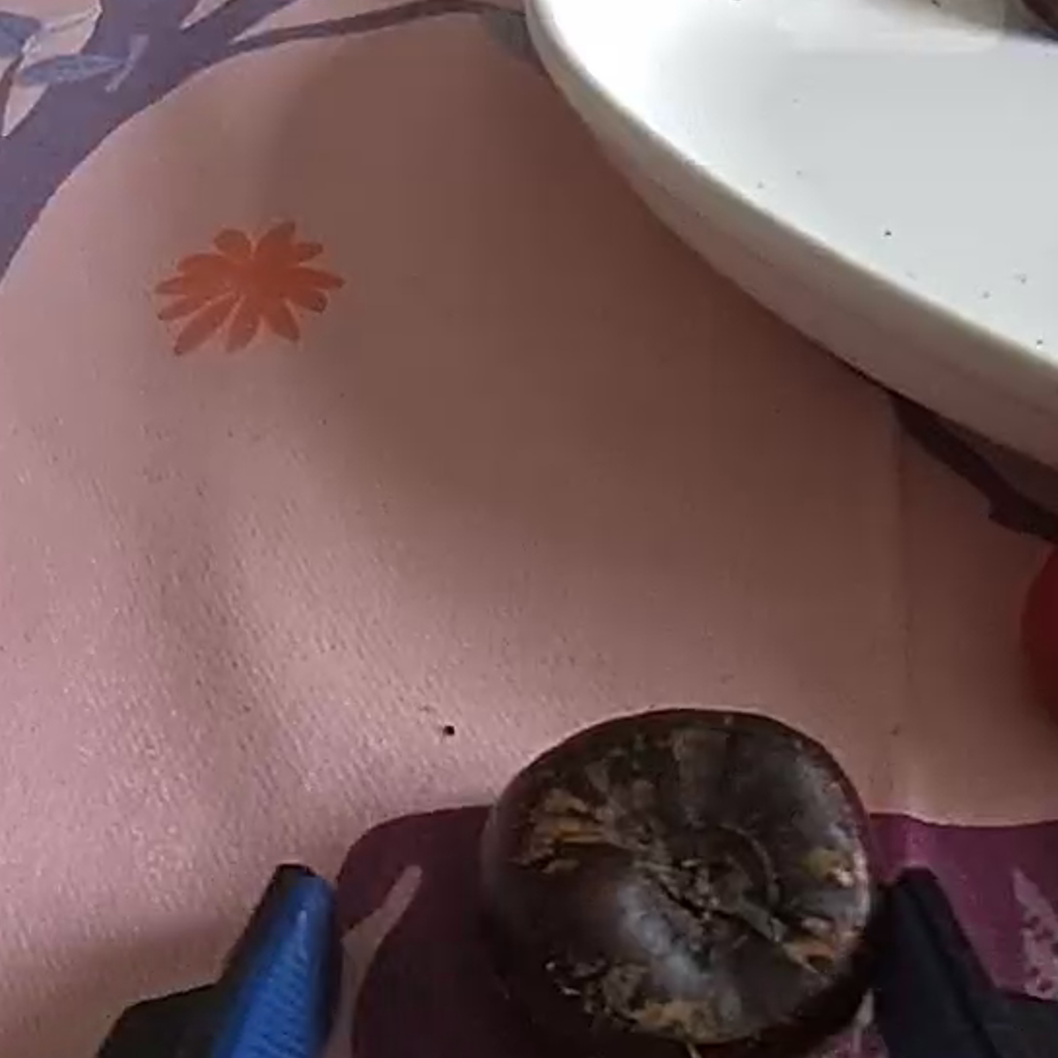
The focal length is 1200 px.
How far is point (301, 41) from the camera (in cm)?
25.0
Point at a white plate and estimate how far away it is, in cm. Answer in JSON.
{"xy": [1031, 233], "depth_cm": 20.7}
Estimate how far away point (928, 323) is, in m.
0.136
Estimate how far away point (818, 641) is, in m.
0.155
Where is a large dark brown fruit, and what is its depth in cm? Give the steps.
Pixel: (676, 882)
Endpoints: (493, 957), (868, 842)
Size in the image = √((868 − 493)² + (957 − 842)²) = 392 px
True size ≈ 3.7 cm
Depth = focal length × true size ÷ size in the image = 1200 × 3.7 ÷ 392 = 11.3 cm
